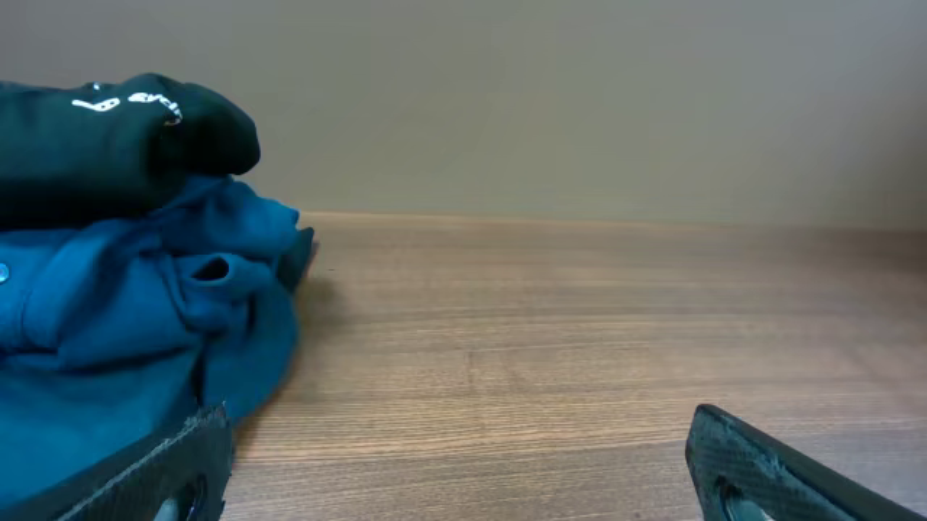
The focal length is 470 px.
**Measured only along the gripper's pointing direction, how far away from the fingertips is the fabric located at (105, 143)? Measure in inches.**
Around 6.6 in forward.

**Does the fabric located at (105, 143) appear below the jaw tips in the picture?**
No.

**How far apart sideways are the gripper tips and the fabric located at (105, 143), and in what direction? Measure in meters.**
My estimate is 0.183 m to the left.

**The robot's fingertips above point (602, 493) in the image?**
Yes.

